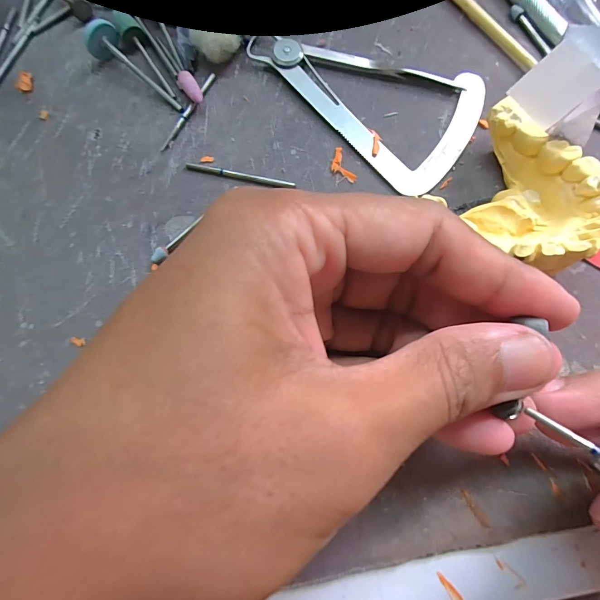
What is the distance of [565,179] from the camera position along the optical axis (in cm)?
12.0

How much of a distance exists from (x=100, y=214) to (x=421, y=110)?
0.136 m

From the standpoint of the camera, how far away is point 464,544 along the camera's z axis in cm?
11.1

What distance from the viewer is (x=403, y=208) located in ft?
0.272

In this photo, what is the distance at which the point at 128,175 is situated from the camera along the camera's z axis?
0.140 metres

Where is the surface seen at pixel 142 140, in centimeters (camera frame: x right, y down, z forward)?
(-6.4, -6.5, 14.4)

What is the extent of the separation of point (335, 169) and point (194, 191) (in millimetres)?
56

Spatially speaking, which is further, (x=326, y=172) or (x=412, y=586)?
(x=326, y=172)

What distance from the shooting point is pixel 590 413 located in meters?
0.091

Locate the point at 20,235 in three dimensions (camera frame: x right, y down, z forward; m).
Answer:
(-0.107, -0.025, 0.135)

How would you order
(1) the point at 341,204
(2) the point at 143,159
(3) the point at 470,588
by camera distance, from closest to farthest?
1. (1) the point at 341,204
2. (3) the point at 470,588
3. (2) the point at 143,159

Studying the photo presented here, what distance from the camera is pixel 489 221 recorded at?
125 mm

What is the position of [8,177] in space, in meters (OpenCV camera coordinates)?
(-0.116, -0.049, 0.141)

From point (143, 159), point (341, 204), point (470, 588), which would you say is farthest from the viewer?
point (143, 159)

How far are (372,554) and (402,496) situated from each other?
0.019 metres

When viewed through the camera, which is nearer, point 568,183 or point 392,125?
point 568,183

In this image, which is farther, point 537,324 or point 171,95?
point 171,95

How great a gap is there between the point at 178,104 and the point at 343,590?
7.36 inches

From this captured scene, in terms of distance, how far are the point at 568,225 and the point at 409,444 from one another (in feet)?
0.323

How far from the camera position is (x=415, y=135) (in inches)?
5.68

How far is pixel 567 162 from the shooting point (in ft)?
0.387

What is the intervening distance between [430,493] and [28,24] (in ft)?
0.824

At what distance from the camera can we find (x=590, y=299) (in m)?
0.128
